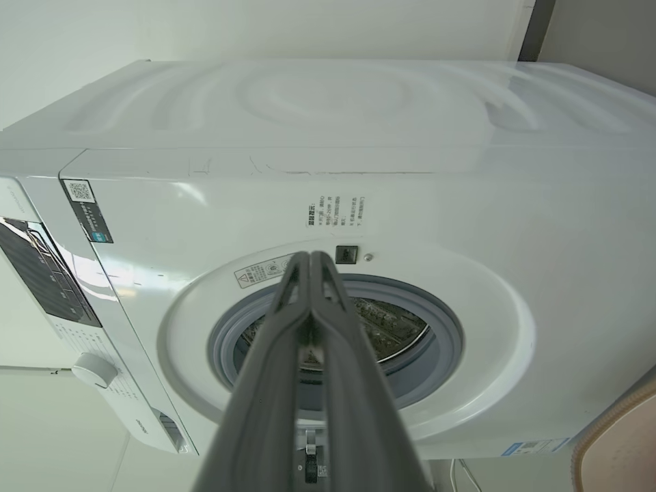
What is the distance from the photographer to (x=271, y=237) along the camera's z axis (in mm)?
299

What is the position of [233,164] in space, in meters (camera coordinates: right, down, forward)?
(-0.079, -0.068, 0.273)

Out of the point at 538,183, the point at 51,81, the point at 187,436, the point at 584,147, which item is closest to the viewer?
the point at 538,183

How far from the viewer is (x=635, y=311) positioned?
394 millimetres

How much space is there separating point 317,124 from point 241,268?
6.71 inches

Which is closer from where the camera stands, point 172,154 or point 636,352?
point 172,154

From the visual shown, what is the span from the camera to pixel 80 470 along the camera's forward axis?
1053 mm

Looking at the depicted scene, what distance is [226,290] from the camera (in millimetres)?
365

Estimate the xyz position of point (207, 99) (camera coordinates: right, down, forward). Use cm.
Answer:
(-15.6, -19.0, 42.1)

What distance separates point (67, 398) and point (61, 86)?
118.5 cm

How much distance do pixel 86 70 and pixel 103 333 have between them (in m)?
0.62

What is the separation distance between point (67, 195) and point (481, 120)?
1.365 feet

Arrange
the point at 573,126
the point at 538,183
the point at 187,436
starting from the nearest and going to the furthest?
the point at 538,183
the point at 573,126
the point at 187,436

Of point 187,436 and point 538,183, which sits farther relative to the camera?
point 187,436

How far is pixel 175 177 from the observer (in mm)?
261

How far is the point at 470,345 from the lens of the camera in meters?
0.45

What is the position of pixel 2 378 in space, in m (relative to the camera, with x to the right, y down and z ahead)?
(-1.363, 0.557, 1.276)

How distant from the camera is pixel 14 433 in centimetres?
111.7

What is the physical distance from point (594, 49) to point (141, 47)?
88.3 cm

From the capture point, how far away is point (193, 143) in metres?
0.30

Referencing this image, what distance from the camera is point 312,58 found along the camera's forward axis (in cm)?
69.4

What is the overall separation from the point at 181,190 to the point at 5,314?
1.34 meters

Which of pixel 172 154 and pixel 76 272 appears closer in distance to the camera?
pixel 172 154
